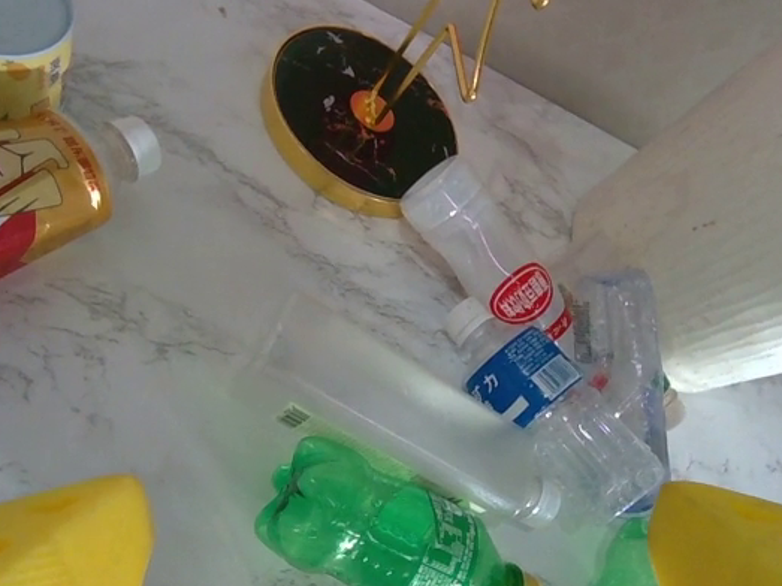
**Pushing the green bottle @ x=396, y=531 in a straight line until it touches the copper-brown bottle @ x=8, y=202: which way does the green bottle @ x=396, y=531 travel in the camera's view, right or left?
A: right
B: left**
B

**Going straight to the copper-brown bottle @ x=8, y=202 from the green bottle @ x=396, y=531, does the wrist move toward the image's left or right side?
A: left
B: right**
A

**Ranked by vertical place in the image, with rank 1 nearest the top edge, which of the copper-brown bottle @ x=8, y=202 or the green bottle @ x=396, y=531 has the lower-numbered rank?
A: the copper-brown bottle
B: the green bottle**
A

